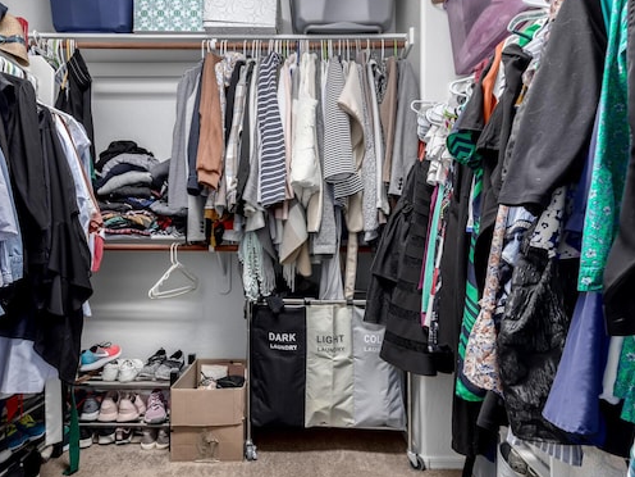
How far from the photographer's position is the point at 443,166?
1479 mm

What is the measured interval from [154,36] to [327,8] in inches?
32.4

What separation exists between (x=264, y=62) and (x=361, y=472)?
1821 mm

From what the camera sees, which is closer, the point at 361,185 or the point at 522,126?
the point at 522,126

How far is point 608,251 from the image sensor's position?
0.64 m

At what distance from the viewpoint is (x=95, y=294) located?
238 centimetres

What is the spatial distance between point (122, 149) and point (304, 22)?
1109mm

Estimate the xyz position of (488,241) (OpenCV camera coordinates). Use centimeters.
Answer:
(41, 1, 106)

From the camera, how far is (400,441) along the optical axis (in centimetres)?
212

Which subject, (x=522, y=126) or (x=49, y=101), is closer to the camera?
(x=522, y=126)

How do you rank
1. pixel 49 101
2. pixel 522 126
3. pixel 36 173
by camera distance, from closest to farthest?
1. pixel 522 126
2. pixel 36 173
3. pixel 49 101

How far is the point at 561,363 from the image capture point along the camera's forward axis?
707 millimetres

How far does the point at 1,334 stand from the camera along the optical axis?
1.41 metres

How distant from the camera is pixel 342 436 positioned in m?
2.15

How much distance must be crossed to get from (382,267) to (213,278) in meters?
1.07

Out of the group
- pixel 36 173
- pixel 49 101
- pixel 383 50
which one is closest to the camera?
pixel 36 173

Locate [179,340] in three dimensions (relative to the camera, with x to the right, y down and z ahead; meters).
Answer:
(-0.78, 0.57, 2.41)

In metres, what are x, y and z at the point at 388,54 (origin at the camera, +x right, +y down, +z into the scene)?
(0.36, -0.94, 2.23)

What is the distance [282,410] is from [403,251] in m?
0.92

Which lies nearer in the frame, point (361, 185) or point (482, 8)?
point (482, 8)

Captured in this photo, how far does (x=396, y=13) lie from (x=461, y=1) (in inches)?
33.5

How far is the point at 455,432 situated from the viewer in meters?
1.41

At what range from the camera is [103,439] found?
2031 millimetres
